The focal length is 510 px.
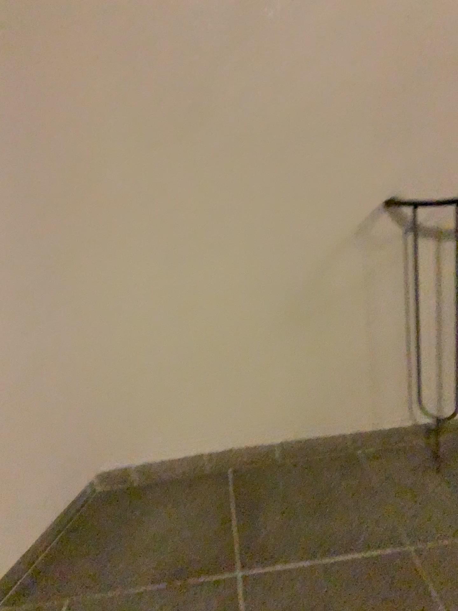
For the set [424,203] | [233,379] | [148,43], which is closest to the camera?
[148,43]

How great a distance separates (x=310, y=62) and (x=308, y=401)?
1300 mm

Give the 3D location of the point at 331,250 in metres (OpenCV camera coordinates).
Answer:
(0.40, -0.18, 1.94)

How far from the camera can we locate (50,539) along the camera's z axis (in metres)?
1.83

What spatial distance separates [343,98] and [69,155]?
3.24ft

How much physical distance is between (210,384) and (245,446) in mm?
329

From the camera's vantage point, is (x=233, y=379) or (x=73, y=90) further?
(x=233, y=379)

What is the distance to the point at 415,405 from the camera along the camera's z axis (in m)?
2.15

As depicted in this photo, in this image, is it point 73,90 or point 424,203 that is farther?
point 424,203

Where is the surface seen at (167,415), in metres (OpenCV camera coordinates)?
(-0.25, 0.49, 2.12)

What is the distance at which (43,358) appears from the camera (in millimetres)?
1834

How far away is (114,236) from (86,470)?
953 millimetres

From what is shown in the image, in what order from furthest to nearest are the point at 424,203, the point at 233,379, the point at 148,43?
the point at 233,379, the point at 424,203, the point at 148,43

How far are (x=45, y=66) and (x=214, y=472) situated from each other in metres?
1.65

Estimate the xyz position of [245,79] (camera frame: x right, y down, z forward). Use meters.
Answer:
(0.06, -0.76, 1.75)

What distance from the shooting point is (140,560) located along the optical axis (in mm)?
1691

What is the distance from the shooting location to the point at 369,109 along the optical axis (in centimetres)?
180

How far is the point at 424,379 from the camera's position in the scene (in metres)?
2.12

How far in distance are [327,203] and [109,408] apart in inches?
46.9

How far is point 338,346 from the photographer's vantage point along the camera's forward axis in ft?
6.76

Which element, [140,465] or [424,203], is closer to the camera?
[424,203]

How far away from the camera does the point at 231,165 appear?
184 cm

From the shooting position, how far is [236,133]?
1.81 m
